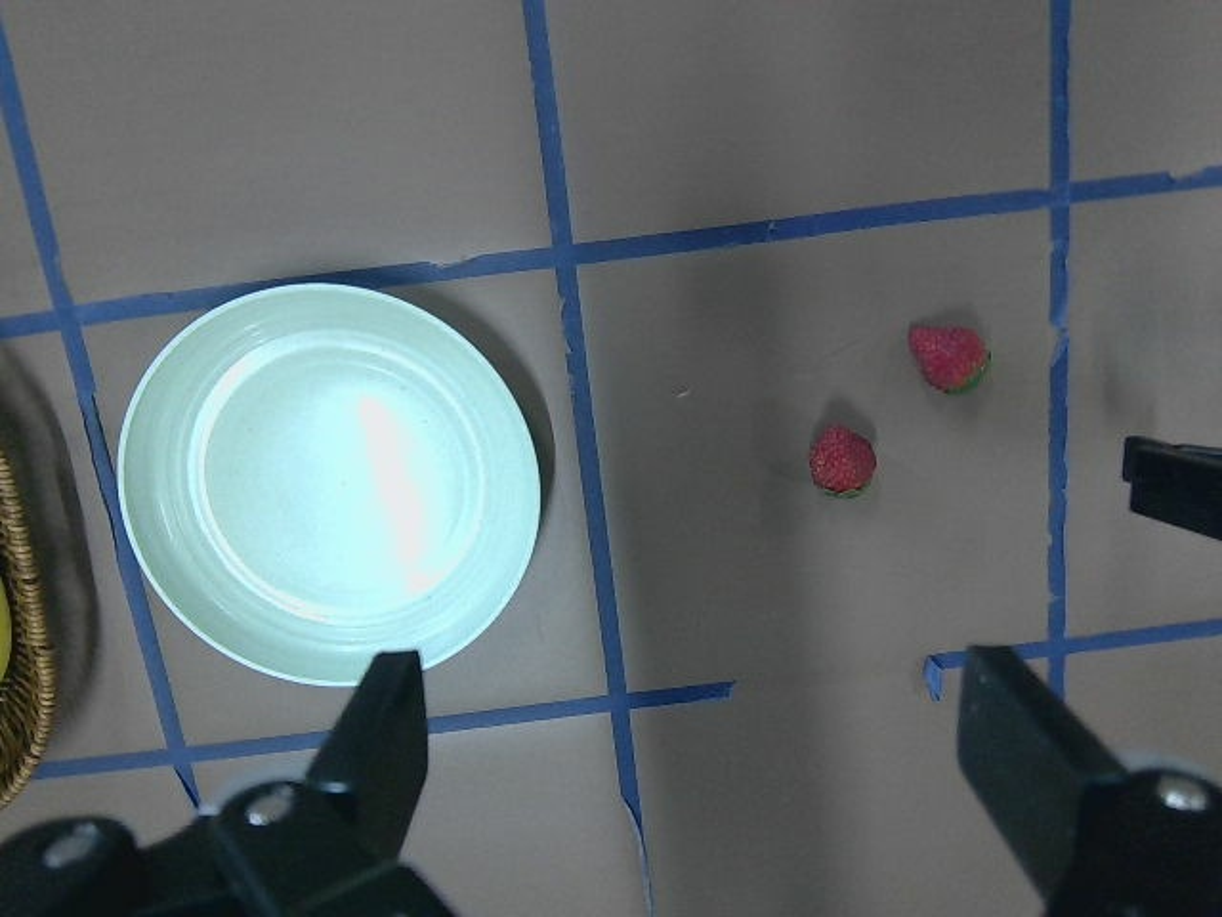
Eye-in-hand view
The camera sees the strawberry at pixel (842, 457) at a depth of 42.5 centimetres.
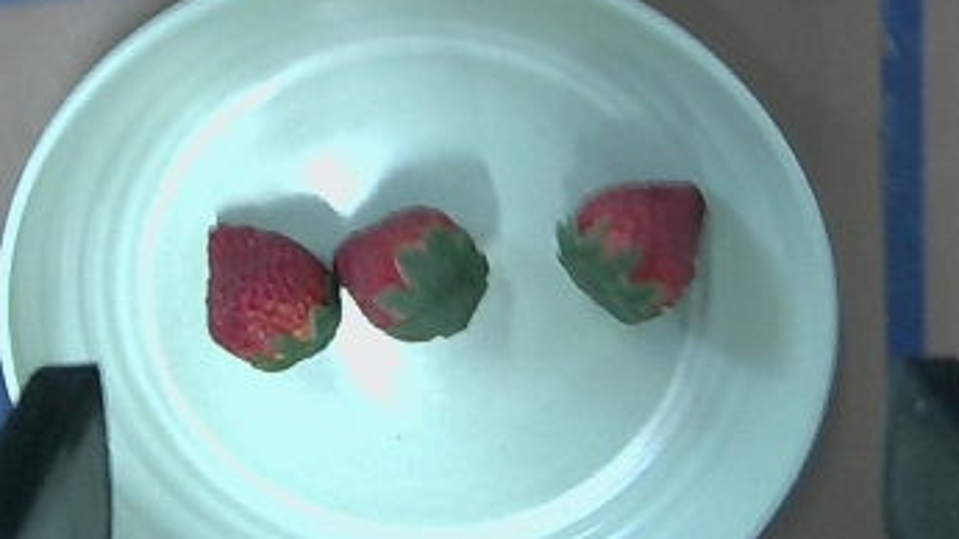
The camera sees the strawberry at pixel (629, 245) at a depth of 28.9 centimetres.
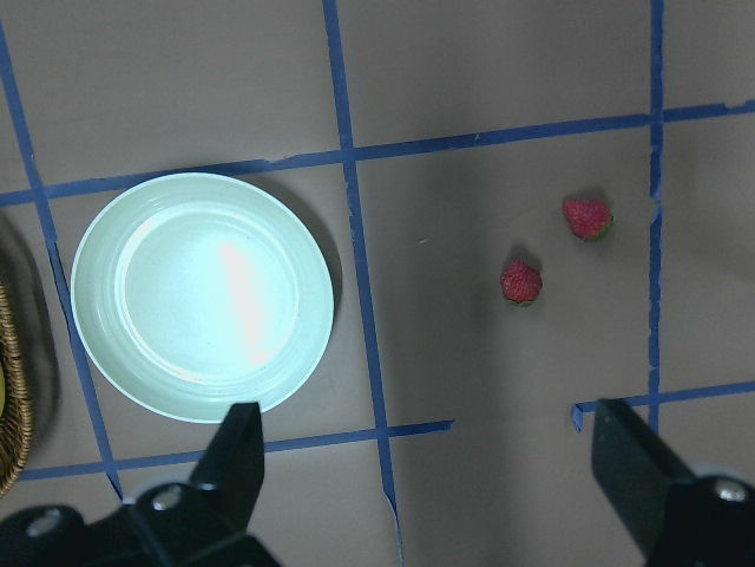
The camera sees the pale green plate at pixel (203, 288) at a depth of 43.7 centimetres.
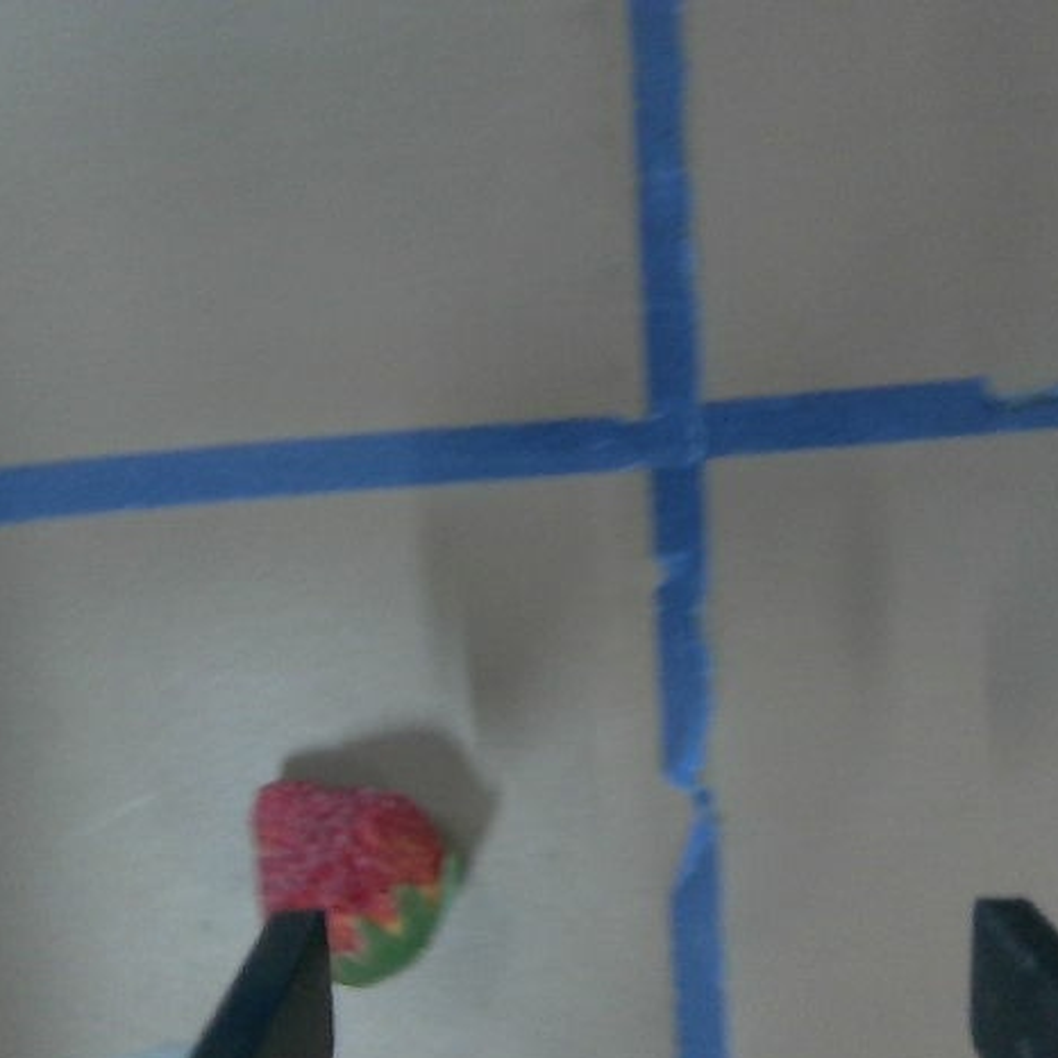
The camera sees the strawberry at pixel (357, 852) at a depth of 16.8 centimetres.
